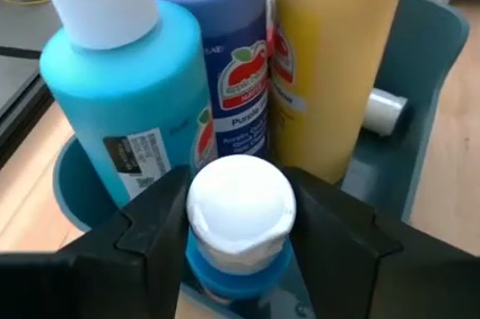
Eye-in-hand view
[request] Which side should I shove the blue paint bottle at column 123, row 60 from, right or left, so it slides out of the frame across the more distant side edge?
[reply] Left
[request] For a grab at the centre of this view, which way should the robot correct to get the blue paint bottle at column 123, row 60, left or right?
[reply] Left
